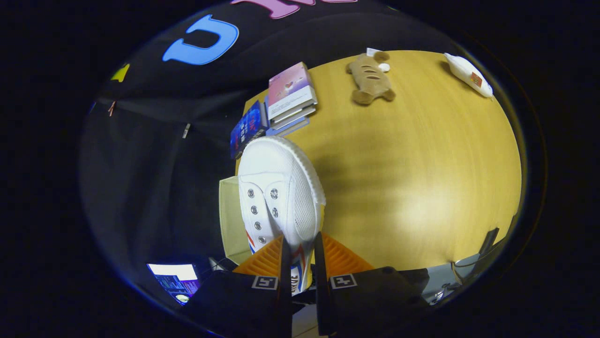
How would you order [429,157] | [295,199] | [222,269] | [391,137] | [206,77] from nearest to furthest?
[295,199]
[429,157]
[391,137]
[206,77]
[222,269]

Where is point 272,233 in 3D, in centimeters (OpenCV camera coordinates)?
(-2.9, 6.0, 12.8)

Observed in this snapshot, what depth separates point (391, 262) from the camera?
0.872 ft

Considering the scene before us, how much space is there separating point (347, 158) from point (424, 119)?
0.242m

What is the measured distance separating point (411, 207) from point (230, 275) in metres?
0.348

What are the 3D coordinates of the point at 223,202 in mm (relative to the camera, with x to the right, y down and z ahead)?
(-235, 90, 399)

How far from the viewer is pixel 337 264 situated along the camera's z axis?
8.5 cm

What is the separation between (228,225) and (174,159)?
720 millimetres

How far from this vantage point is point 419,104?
0.273 meters

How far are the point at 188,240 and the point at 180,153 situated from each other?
24.59 inches

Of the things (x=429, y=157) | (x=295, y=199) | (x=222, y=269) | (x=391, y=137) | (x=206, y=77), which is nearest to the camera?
(x=295, y=199)

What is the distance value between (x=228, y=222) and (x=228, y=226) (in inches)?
0.60

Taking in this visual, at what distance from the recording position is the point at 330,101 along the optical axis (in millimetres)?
439

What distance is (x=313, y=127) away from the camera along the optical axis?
1.501ft

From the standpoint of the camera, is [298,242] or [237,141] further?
[237,141]

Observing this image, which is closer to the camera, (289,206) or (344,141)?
(289,206)

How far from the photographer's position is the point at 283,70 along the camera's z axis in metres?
0.583

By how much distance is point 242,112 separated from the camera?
0.935 metres

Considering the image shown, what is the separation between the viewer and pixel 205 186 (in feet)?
2.722

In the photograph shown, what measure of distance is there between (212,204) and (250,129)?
2.065ft

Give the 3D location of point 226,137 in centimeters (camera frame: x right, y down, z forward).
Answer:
(-58.1, -31.9, 100.8)

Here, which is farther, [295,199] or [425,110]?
[425,110]

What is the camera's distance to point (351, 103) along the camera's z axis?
1.292ft
